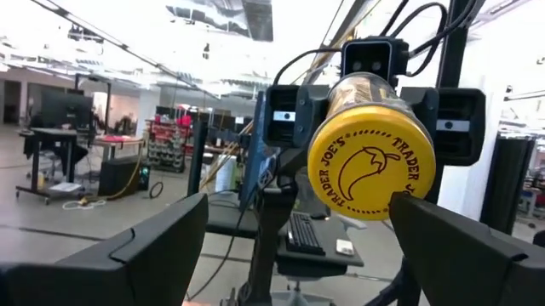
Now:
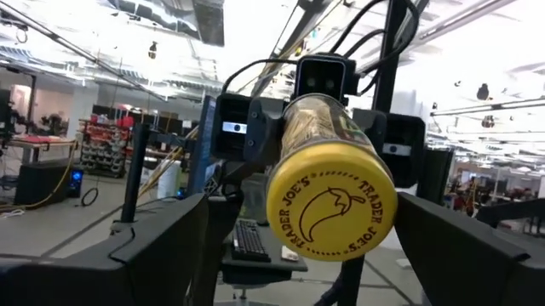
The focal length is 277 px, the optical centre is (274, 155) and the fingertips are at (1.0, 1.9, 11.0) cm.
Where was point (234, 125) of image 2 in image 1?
[284, 114]
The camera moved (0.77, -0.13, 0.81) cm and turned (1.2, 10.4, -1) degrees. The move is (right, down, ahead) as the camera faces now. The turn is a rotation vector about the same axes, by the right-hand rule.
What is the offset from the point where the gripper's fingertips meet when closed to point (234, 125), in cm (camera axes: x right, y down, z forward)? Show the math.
Same point in image 1: (284, 114)
Lens distortion: small
With the camera's turn undone = (284, 114) rotated by (-1.2, -10.4, 1) degrees = (234, 119)
Shift in y = 119 - 125 = -6 px, too small to triangulate
Estimated depth ≈ 25.7 cm
Right of the camera = (x - centre x) · depth / focal length = (234 - 274) · 25.7 / 277 = -3.7 cm
Down from the camera = (y - centre y) · depth / focal length = (125 - 155) · 25.7 / 277 = -2.8 cm
Offset = (right, down, depth) - fingertips = (-3.7, -2.8, 25.7) - (1.0, 1.9, 11.0) = (-4.7, -4.7, 14.7) cm
Between the fingers? no
